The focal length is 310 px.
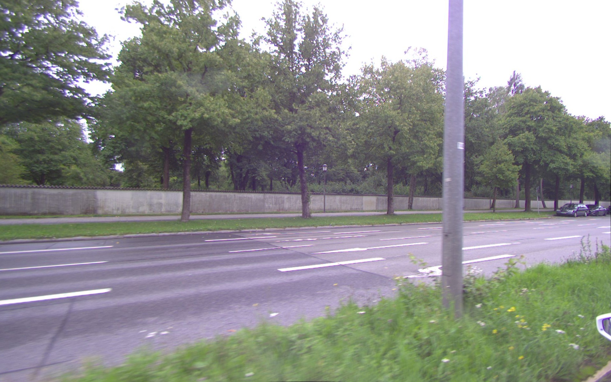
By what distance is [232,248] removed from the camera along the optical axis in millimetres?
9201

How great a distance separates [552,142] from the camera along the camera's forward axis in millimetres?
33482

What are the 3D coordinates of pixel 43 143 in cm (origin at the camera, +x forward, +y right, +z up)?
(4407, -3715, 680)

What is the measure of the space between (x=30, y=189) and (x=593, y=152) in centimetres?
5940

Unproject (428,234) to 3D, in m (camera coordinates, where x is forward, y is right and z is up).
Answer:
(12.89, 4.95, -1.62)

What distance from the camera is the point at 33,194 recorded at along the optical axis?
21911 mm

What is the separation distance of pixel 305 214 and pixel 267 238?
9.47m

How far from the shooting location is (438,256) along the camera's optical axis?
311 inches

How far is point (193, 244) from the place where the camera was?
9.89 meters

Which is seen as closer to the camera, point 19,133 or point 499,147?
point 499,147

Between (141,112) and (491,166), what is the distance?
105ft

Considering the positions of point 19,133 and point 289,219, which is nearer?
point 289,219

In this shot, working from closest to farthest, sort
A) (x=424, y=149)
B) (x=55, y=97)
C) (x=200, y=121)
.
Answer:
(x=55, y=97)
(x=200, y=121)
(x=424, y=149)

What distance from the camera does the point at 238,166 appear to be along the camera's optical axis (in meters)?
30.7

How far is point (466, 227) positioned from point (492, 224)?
2.55 m

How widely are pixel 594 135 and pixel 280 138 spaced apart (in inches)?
1676

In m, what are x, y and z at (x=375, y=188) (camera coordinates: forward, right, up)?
(39.54, 8.51, 0.57)

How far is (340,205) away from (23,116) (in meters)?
28.2

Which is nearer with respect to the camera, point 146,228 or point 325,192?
point 146,228

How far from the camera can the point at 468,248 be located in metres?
9.14

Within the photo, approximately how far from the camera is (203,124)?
17.4 meters

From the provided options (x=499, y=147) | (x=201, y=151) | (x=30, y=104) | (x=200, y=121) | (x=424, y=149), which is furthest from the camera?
(x=201, y=151)

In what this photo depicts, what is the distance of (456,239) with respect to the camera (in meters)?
3.06
